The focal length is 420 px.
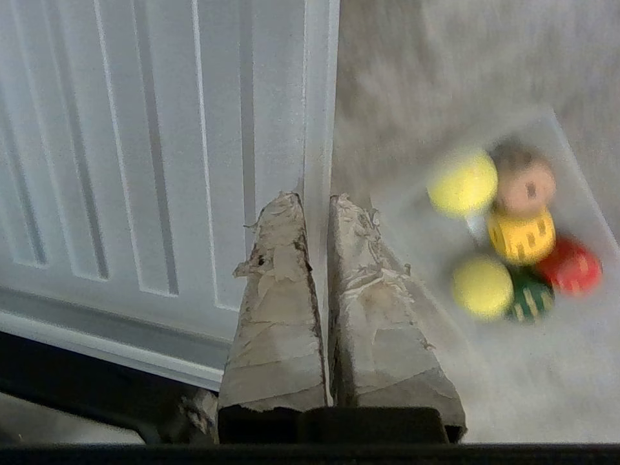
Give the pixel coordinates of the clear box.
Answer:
(587, 194)

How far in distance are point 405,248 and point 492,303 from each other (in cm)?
11.1

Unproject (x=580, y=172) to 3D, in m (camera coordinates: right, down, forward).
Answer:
(0.280, -0.063, 0.454)

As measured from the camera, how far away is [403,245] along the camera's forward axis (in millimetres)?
478

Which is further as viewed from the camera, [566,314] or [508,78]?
[566,314]

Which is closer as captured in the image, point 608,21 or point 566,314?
point 608,21

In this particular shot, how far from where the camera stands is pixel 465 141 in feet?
1.42

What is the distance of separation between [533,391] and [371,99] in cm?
44.9

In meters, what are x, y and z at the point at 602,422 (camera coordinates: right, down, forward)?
(0.404, 0.264, 0.605)

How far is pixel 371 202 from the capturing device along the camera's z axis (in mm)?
452

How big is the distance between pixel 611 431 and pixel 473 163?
47.3 centimetres

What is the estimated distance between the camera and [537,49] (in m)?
0.40

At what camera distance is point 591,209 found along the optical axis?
473 mm

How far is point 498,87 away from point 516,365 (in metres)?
0.36

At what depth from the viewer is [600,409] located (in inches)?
23.45

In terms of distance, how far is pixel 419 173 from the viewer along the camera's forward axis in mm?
443

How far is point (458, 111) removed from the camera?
42.1 centimetres

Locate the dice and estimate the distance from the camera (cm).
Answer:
(522, 237), 44.3 cm
